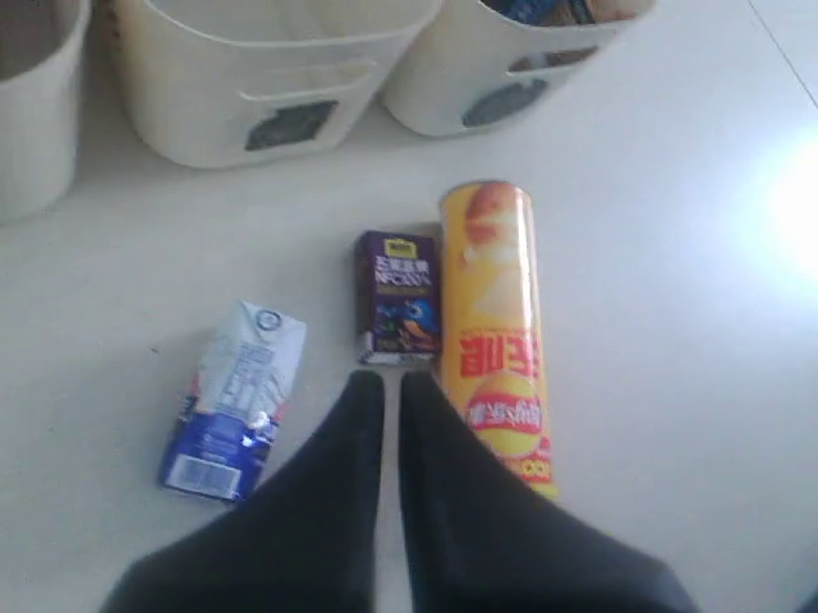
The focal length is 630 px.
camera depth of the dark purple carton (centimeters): 41.4
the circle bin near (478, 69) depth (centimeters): 41.7
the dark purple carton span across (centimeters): 5.4
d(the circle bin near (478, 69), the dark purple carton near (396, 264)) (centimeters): 14.0
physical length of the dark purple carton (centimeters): 8.6
